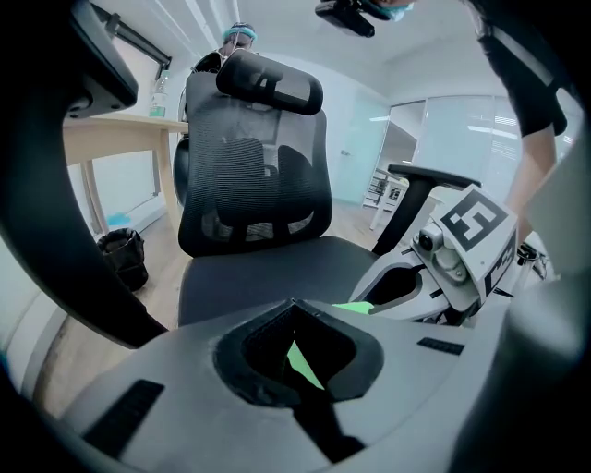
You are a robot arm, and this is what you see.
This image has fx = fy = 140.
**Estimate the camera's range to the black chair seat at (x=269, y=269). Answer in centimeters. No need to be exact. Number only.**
28

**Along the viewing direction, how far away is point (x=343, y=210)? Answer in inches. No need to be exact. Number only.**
97

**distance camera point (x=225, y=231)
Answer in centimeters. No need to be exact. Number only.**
34

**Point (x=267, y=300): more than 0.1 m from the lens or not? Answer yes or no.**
Yes

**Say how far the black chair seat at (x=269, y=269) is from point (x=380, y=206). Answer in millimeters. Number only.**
2115

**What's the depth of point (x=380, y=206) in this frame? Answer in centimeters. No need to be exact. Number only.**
186

